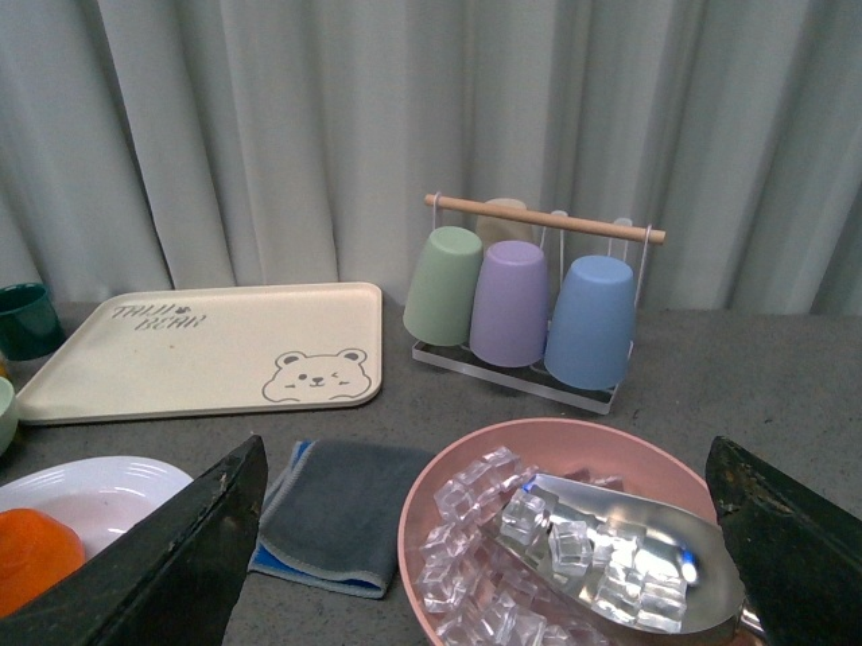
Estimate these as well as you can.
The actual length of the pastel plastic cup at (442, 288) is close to 12.2 cm.
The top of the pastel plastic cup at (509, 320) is 16.3 cm above the table.
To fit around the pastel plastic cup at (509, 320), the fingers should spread 6.9 cm.
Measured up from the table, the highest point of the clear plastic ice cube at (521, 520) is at 8.7 cm.
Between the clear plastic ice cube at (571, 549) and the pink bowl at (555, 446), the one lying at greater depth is the pink bowl.
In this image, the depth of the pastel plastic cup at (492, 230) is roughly 60.1 cm.
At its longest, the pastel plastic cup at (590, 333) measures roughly 12.2 cm.
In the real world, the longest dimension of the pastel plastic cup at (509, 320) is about 12.3 cm.
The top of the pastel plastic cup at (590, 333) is 16.3 cm above the table.
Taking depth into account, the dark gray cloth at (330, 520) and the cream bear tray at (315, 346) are 27.7 cm apart.
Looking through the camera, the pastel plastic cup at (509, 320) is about 50.8 cm away.
